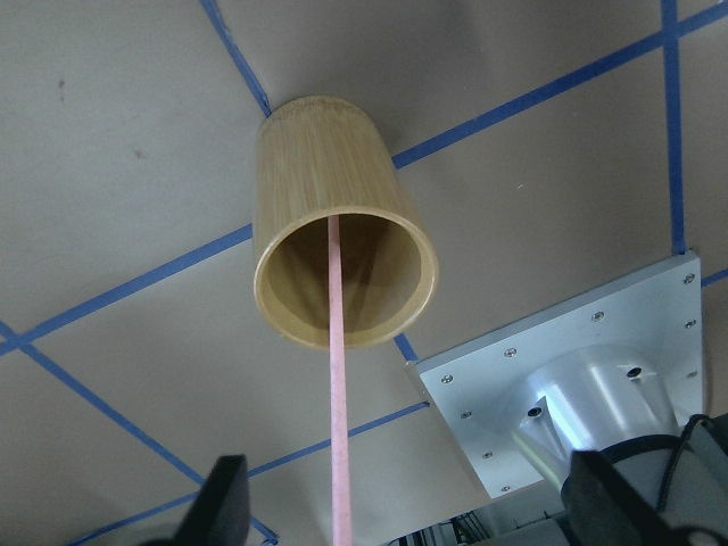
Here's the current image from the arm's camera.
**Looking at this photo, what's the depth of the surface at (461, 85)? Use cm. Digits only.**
31.8

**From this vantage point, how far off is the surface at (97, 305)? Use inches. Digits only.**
14.6

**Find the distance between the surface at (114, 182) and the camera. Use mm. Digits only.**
318

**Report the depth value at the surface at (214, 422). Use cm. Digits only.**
46.8

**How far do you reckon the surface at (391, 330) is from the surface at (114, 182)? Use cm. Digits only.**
19.4

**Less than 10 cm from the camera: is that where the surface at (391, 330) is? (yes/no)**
No

